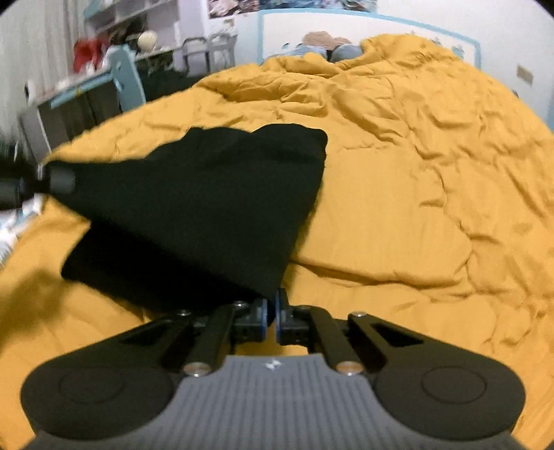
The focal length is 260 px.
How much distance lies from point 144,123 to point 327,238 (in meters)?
0.571

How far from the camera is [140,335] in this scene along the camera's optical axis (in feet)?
0.231

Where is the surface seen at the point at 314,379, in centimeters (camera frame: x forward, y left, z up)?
(5.3, -0.9, -3.3)

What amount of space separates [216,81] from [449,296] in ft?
2.753

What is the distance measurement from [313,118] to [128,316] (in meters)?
0.559

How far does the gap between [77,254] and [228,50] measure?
1.818m

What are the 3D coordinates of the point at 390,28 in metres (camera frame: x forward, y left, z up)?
(1.151, -0.746, 1.318)

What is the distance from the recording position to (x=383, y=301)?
0.731 ft

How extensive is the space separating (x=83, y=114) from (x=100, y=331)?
2.634 meters

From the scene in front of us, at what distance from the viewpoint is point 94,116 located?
6.324 feet

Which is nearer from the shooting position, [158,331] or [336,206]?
[158,331]

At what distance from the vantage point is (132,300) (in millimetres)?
196

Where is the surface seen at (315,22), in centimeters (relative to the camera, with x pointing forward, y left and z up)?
(128.9, -27.5, 140.1)

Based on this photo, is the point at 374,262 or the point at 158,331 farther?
the point at 374,262

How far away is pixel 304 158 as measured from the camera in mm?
296

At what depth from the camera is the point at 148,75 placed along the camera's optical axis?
1.058 m

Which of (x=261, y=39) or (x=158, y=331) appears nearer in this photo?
(x=158, y=331)

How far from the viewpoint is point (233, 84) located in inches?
26.98

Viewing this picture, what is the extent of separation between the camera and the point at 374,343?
6.6cm

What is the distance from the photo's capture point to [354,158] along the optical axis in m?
0.422

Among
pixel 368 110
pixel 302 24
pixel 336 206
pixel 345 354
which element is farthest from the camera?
pixel 302 24

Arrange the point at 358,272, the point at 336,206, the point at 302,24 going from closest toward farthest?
1. the point at 358,272
2. the point at 336,206
3. the point at 302,24

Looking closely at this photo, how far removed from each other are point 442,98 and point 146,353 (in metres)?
0.715
